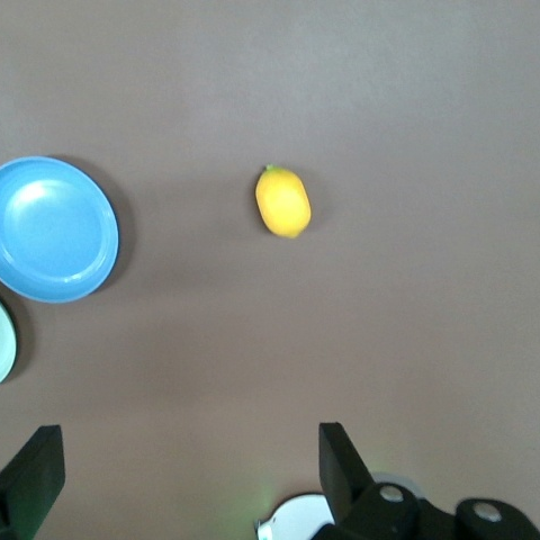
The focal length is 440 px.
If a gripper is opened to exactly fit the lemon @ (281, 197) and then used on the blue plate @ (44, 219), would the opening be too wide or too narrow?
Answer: too narrow
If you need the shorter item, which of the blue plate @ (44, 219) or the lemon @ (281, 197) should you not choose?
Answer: the blue plate
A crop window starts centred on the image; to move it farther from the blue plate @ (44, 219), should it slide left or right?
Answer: right
